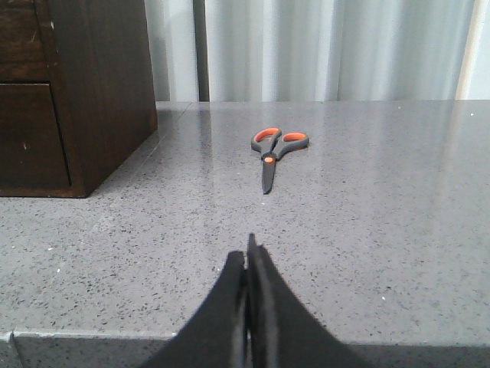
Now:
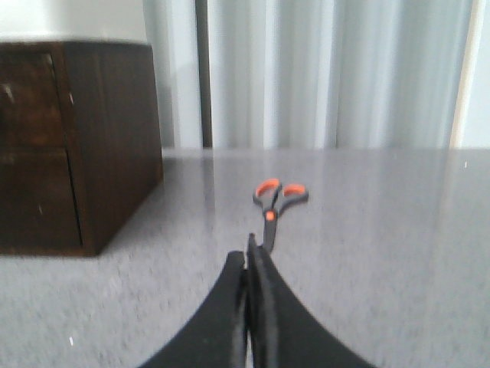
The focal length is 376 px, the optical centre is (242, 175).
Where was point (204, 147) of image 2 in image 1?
[201, 100]
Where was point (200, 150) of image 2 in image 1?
[196, 102]
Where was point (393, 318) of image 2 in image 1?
[398, 249]
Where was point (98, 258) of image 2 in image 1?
[88, 198]
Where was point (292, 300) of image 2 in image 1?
on the gripper
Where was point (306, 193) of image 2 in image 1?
[306, 139]
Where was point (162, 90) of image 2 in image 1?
[155, 39]
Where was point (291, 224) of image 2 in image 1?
[290, 167]
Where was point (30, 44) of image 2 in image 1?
out of view
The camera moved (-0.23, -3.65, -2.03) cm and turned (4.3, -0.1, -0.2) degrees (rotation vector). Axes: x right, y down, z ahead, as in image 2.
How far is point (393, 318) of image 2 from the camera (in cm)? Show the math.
Match in image 1: (398, 249)
Lens distortion: small
With the camera's turn undone = (398, 249) rotated by (-4.3, 0.1, 0.2) degrees = (401, 279)
Disparity in y = 279 − 318 = -39 px
Pixels from centre = 279 − 175 = 104 px
Depth = (focal length × move down − pixels from centre × move ahead) / disparity = (376 × (-3.65) − 104 × (-2.03)) / (-39) = (-1372.4 − (-211.12)) / (-39) = -1161.28 / (-39) = 29.8 cm
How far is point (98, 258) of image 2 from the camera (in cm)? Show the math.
Match in image 1: (88, 198)
Lens distortion: small
With the camera's turn undone = (88, 198) rotated by (-4.3, 0.1, 0.2) degrees = (88, 226)
Disparity in y = 226 − 258 = -32 px
Pixels from centre = 226 − 175 = 51 px
Depth = (focal length × move down − pixels from centre × move ahead) / disparity = (376 × (-3.65) − 51 × (-2.03)) / (-32) = (-1372.4 − (-103.53)) / (-32) = -1268.87 / (-32) = 39.7 cm
